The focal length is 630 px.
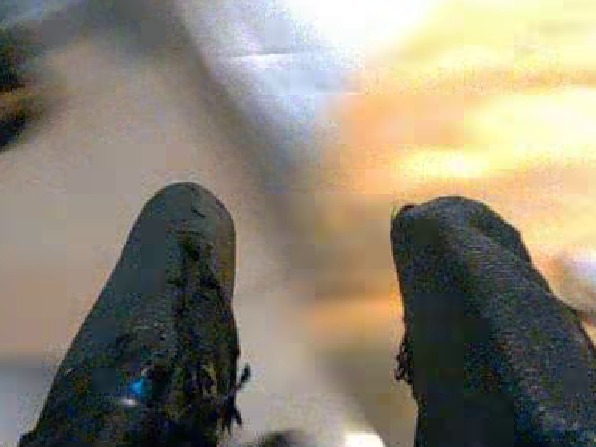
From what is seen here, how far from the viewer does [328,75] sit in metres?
0.354

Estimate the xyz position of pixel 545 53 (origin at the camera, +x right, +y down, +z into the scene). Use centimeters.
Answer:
(11.0, -7.6, 28.1)

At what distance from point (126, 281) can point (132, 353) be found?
0.012 meters

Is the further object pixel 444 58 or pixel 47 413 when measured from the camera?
pixel 444 58

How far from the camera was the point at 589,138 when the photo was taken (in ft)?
0.852

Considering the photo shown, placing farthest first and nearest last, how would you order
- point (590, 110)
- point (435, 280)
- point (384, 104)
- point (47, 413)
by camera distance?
1. point (384, 104)
2. point (590, 110)
3. point (435, 280)
4. point (47, 413)

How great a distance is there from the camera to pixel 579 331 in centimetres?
7.0

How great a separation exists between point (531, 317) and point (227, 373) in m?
0.036

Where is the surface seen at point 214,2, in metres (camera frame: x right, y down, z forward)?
(-0.062, -0.164, 0.455)

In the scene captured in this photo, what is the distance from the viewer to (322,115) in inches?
14.27

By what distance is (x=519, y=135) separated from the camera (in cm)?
27.5

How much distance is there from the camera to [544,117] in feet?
0.891

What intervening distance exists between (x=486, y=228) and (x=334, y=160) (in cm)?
27.1

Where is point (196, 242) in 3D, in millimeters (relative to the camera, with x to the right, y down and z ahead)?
(-13, 2, 81)

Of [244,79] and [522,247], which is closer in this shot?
[522,247]

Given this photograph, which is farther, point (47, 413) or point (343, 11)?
point (343, 11)

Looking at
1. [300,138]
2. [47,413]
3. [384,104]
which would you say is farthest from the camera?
[300,138]

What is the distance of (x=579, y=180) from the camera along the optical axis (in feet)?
0.839

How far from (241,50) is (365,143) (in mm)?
152

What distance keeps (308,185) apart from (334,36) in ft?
0.290

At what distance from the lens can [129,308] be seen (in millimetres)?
68

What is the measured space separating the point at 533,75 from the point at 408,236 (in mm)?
212

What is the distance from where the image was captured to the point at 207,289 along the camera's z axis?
77 mm
